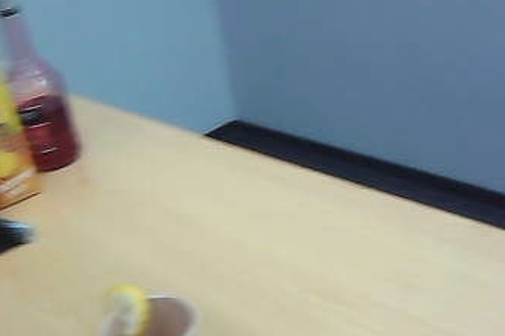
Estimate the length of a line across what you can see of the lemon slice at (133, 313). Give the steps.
True span ≈ 4.2 cm
Opposite edges: (119, 284), (142, 330)
Span in the image = √((142 - 119)² + (330 - 284)²) = 51 px
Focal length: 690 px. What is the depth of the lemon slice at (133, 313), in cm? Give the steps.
Depth = focal length · true span / span in the image = 690 · 4.2 / 51 = 56.8 cm
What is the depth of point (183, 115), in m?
2.66
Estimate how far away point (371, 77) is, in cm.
214.3
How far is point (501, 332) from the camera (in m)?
0.60
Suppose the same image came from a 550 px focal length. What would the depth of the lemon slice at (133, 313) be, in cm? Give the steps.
Depth = focal length · true span / span in the image = 550 · 4.2 / 51 = 45.3 cm
